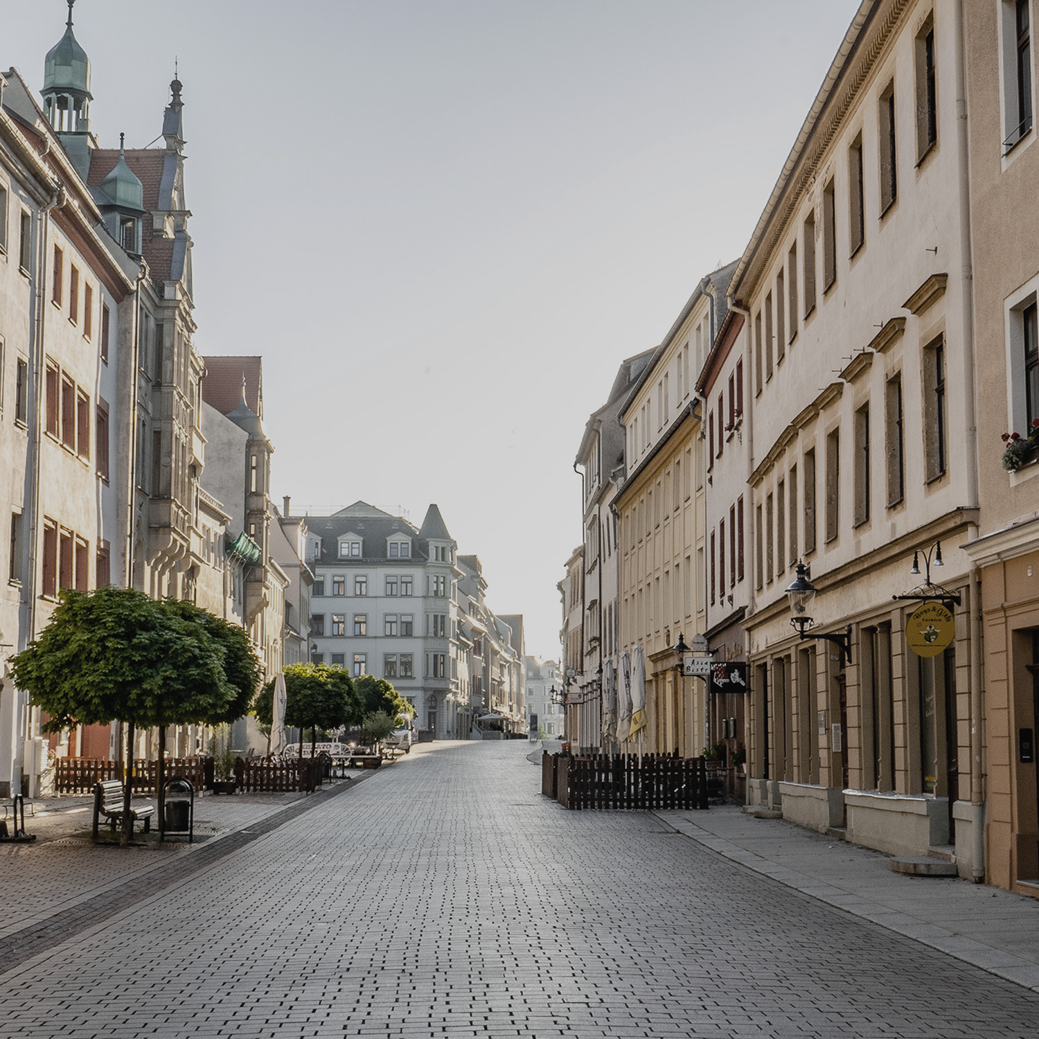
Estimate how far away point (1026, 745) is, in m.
14.969
